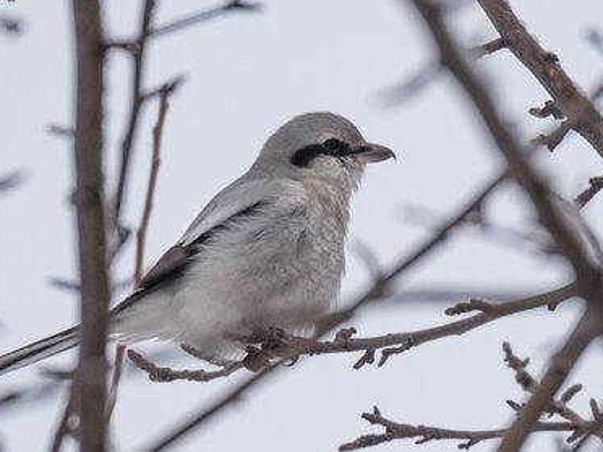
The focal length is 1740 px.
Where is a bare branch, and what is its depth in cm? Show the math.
Location: (141, 229)
Opposite edges: (109, 420), (167, 83)
Size in the image = sqrt((167 - 109)^2 + (420 - 83)^2) = 342 px
Real size ≈ 14.4 cm
Depth = focal length * real size / size in the image = 1740 * 14.4 / 342 = 73.3 cm
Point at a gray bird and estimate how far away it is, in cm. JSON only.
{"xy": [243, 251], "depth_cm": 96.1}
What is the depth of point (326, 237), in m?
0.984
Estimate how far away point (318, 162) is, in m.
1.075
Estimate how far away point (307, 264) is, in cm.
96.1
